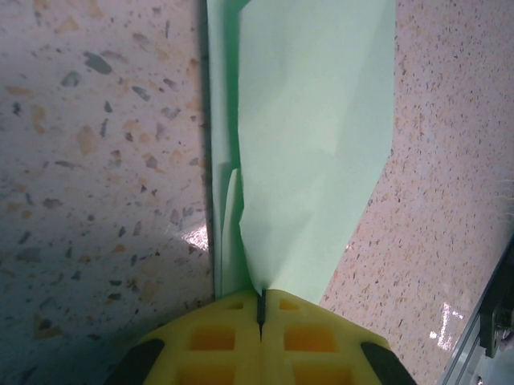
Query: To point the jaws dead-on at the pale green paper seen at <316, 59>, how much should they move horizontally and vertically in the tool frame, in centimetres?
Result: Go 1.7 centimetres to the right and 6.5 centimetres up.
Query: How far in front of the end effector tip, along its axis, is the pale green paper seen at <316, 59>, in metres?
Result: Roughly 0.039 metres.
